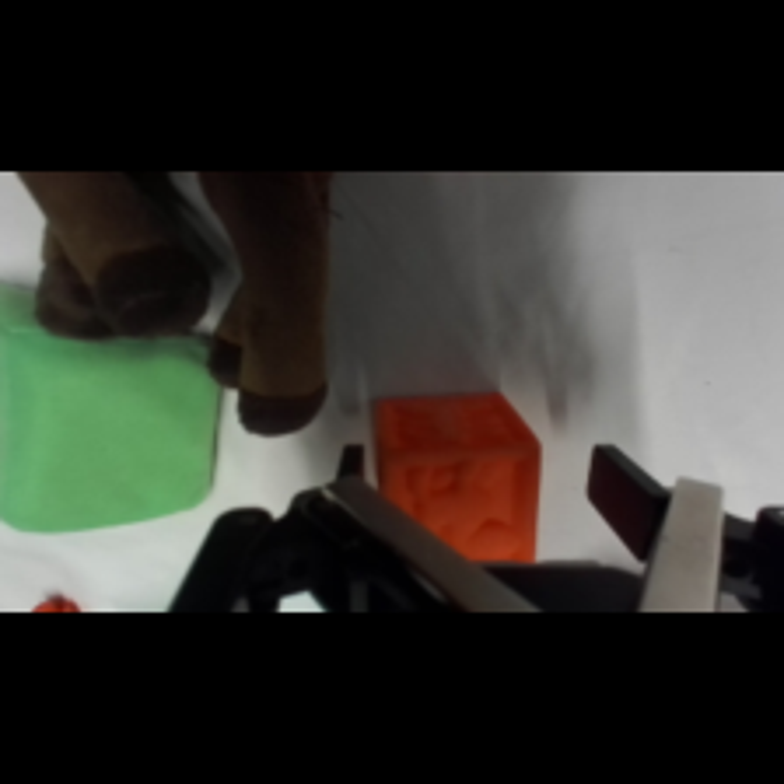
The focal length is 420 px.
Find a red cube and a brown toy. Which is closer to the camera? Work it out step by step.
Red cube: pixel (460, 474), depth ≈ 13.9 cm
Brown toy: pixel (264, 281), depth ≈ 11.5 cm
Compare the depths: 11.5 < 13.9
Closer to the camera: brown toy
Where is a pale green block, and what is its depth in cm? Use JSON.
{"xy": [106, 428], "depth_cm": 14.6}
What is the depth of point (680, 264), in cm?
16.6
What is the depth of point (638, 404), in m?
0.184
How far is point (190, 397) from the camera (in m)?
0.160
